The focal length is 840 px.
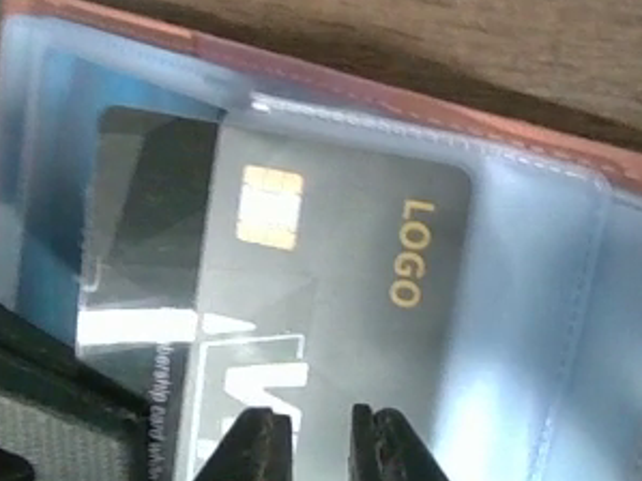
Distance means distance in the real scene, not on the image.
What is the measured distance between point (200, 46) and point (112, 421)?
0.064 m

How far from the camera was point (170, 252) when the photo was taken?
124mm

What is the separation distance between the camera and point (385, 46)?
0.412 ft

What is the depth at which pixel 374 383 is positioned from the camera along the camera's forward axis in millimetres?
118

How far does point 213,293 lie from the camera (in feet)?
0.405

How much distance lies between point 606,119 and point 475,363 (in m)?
0.037

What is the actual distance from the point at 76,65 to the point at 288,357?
7.1 centimetres

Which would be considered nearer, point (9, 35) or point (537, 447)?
point (537, 447)

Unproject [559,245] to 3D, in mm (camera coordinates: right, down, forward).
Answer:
(30, 1, 108)

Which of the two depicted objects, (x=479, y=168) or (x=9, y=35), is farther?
(x=9, y=35)

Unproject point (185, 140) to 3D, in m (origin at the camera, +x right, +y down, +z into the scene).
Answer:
(-0.020, -0.015, 0.122)

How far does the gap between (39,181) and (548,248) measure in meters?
0.102

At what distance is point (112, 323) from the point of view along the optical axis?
12.9cm

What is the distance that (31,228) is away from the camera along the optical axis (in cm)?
16.7

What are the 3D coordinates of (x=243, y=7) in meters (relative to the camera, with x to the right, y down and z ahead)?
(-0.013, -0.040, 0.142)

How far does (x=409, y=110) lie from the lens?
12.2cm

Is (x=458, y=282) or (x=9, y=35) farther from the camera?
(x=9, y=35)

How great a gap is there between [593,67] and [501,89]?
1.3 centimetres

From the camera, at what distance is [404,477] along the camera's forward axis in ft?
0.250

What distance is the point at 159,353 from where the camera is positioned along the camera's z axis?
0.419 feet
